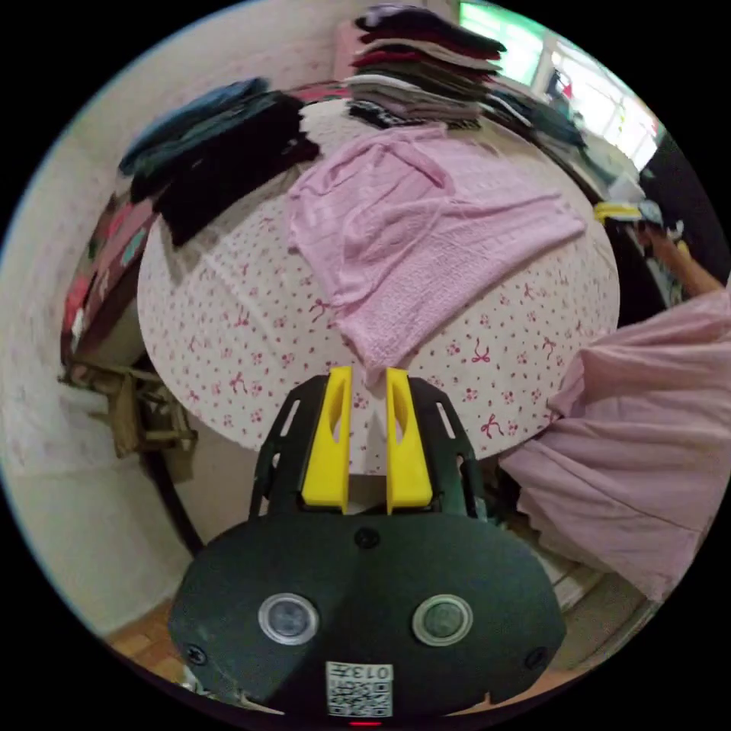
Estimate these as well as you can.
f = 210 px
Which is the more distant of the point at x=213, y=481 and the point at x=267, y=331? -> The point at x=213, y=481.
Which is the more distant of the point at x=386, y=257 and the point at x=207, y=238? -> The point at x=207, y=238.
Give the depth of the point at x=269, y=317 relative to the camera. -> ~0.311 m.
